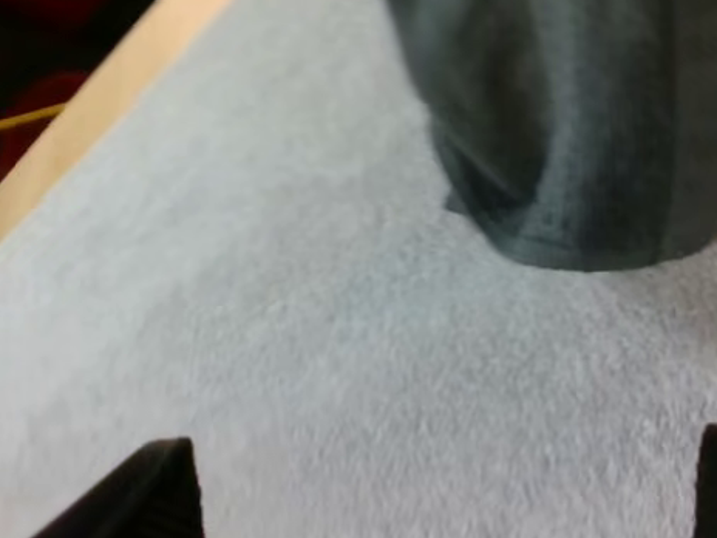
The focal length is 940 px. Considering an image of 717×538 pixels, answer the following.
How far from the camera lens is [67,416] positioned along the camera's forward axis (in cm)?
56.9

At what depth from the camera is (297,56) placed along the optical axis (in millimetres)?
443

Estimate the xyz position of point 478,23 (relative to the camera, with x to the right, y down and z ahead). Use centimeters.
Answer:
(3.8, -7.8, 30.0)

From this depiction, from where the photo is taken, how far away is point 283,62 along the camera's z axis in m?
0.451

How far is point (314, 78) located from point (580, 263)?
197 mm

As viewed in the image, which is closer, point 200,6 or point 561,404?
point 561,404

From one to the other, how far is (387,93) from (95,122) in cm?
27.7

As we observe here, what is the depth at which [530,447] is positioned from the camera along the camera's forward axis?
0.307 meters

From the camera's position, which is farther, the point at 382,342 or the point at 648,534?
the point at 382,342

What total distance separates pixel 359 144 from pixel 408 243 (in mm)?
57

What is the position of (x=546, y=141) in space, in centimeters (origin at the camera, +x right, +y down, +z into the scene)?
(5.7, -3.8, 28.3)

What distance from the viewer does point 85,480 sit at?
54.1 cm

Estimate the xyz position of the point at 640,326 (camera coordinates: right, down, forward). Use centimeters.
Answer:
(8.6, 1.8, 28.3)

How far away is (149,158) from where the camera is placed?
0.538 m

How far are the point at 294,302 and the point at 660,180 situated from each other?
0.655ft

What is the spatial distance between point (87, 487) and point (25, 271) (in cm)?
17.8

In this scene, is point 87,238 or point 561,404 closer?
point 561,404

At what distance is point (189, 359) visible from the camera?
476 mm

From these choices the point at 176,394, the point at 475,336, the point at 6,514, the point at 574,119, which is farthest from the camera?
the point at 6,514

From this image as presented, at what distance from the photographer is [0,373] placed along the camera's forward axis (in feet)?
2.151

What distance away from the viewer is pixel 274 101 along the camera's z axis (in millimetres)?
452

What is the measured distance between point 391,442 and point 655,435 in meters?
0.114

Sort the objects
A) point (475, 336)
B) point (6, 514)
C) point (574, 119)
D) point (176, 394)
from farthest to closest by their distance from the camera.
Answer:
point (6, 514)
point (176, 394)
point (475, 336)
point (574, 119)
